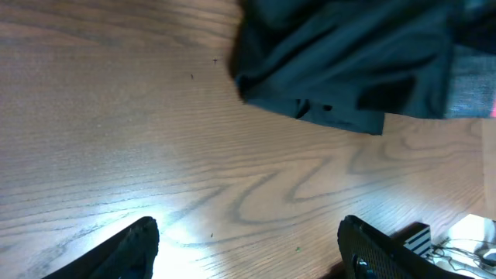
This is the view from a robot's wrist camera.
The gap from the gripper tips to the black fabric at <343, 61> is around 11.3 inches.
